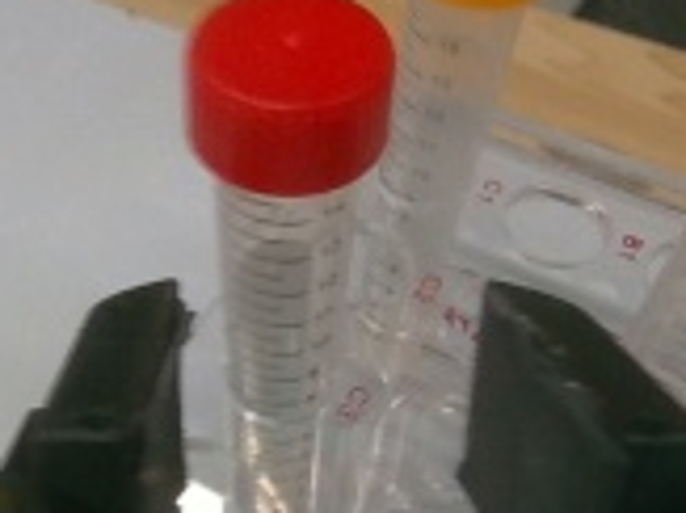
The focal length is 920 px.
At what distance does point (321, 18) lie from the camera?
92 mm

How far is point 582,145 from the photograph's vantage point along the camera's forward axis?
0.304 m

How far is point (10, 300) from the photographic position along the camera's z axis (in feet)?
0.734

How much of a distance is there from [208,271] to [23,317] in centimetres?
4.8

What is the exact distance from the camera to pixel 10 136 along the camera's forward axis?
26.3 centimetres

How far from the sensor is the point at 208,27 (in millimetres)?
91

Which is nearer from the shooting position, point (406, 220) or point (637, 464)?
point (637, 464)

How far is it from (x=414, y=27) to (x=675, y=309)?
53 mm

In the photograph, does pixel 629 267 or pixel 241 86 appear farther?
pixel 629 267

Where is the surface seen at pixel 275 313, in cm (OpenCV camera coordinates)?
(-0.7, 0.6, 9.1)

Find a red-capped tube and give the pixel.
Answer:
(288, 94)

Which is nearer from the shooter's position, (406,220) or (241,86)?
(241,86)

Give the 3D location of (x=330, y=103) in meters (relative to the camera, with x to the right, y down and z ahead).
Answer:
(-0.001, -0.014, 0.086)

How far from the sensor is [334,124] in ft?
0.287

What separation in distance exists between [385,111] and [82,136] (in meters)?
0.191

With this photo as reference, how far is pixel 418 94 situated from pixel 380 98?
0.177 ft

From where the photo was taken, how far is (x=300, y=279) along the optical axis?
3.50 inches

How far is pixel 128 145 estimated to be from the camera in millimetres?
263
